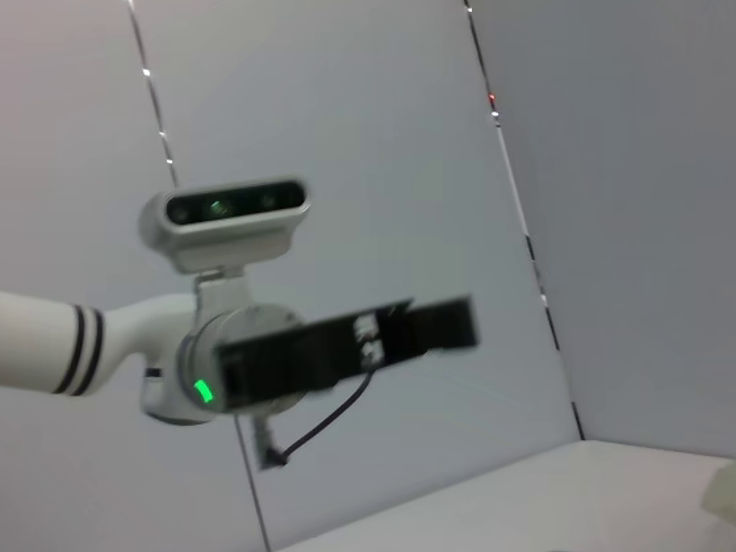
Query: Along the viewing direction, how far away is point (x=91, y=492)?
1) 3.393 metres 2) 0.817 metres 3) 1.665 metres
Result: 2)
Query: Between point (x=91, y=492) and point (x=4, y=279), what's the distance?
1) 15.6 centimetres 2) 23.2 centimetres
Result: 2)
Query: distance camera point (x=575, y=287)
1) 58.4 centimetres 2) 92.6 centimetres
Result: 2)
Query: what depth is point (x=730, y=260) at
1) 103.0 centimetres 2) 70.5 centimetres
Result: 2)
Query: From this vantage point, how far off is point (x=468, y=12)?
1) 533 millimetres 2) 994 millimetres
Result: 2)
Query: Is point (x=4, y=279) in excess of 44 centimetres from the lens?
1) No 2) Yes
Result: 2)
